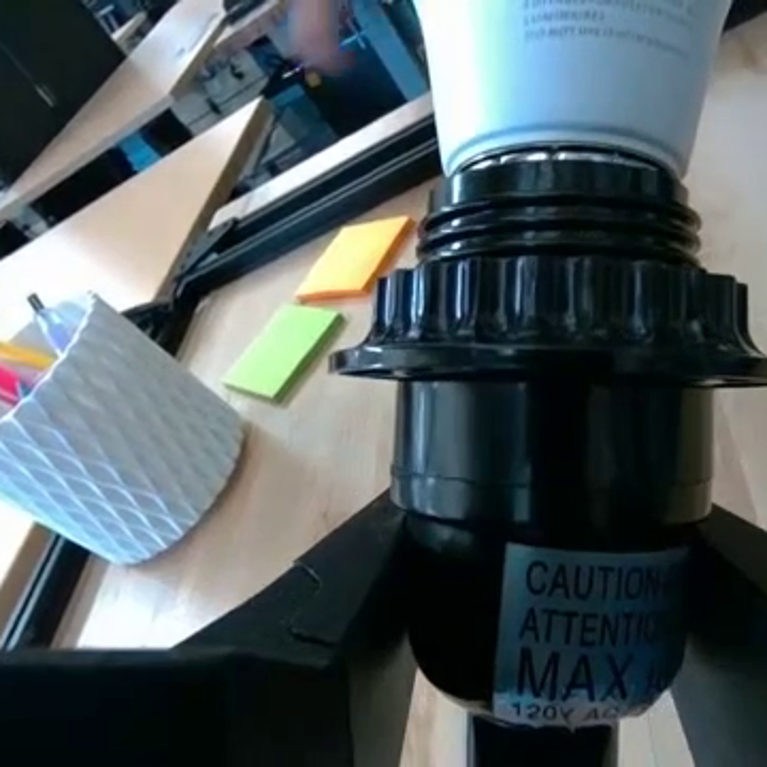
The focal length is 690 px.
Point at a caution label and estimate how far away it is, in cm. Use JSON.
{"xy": [591, 608], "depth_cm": 7.5}
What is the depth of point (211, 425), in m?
0.42
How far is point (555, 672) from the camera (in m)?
0.08
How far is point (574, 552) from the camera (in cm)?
7.4
